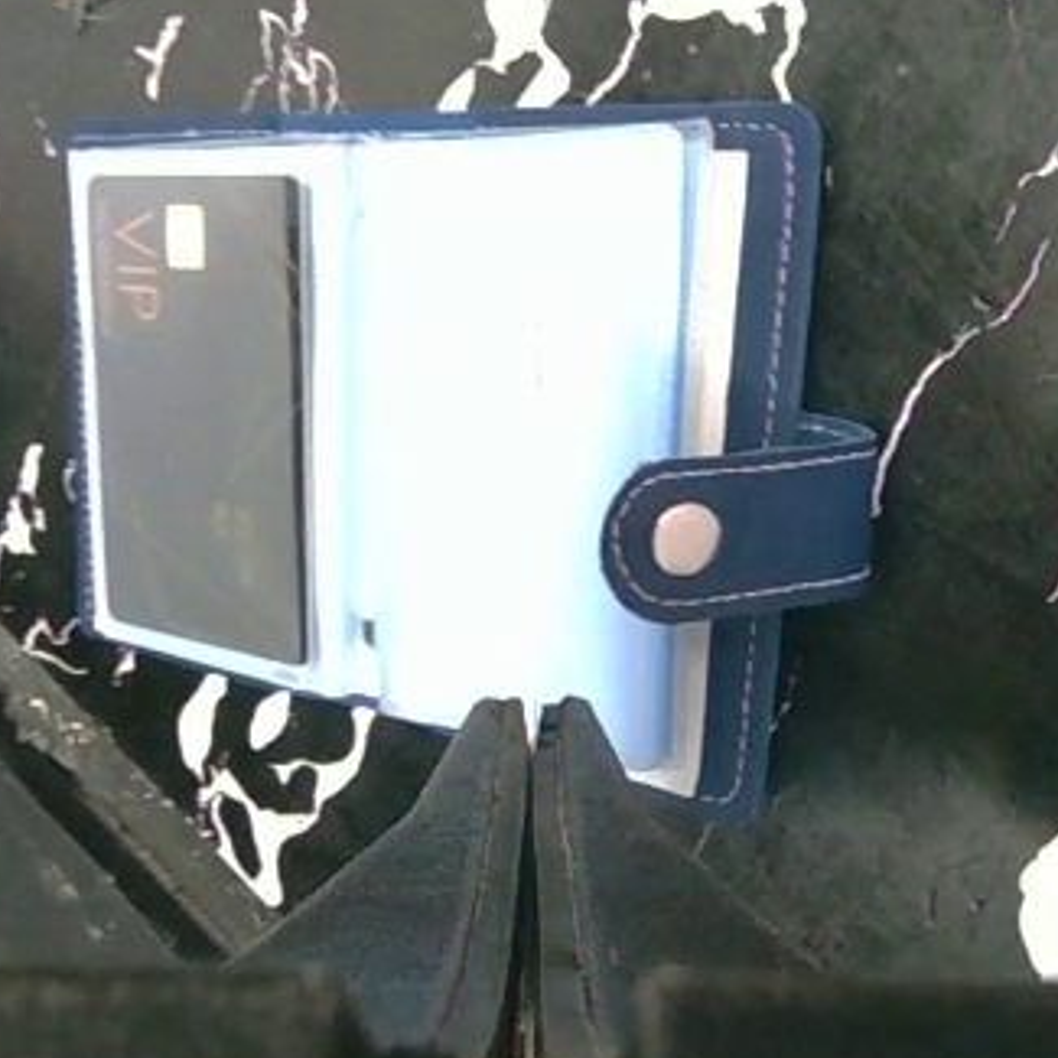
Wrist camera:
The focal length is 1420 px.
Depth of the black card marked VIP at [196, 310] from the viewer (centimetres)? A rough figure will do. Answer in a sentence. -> Along the camera's viewing axis, the black card marked VIP at [196, 310] is 25 centimetres out.
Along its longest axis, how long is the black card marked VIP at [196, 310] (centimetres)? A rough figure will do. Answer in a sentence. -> In real life, the black card marked VIP at [196, 310] is about 8 centimetres long.
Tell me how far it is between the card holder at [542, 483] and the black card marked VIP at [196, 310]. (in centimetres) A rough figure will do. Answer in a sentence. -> The straight-line distance between the card holder at [542, 483] and the black card marked VIP at [196, 310] is 8 centimetres.
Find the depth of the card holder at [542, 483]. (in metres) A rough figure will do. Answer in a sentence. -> From the lens, the card holder at [542, 483] is about 0.22 metres away.
